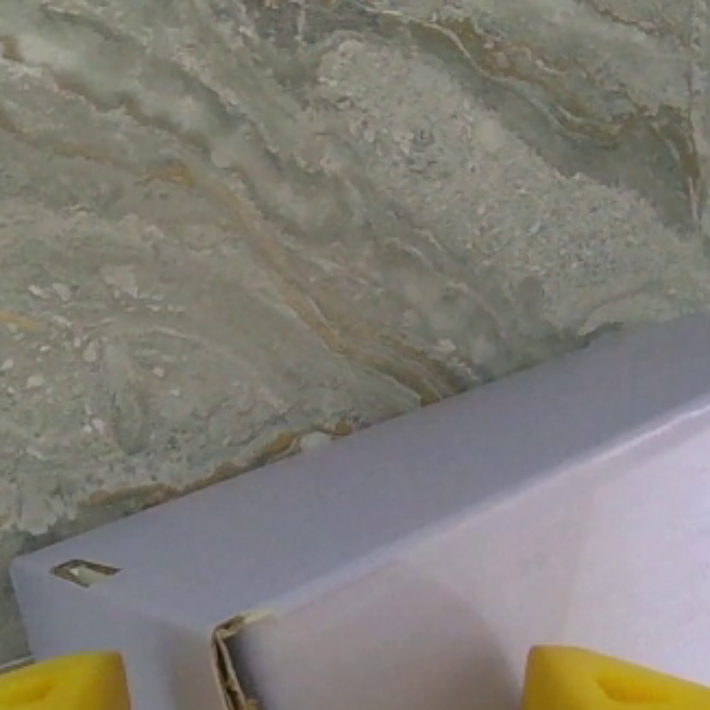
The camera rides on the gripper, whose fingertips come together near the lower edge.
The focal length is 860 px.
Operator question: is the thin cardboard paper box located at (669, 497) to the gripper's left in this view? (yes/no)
No
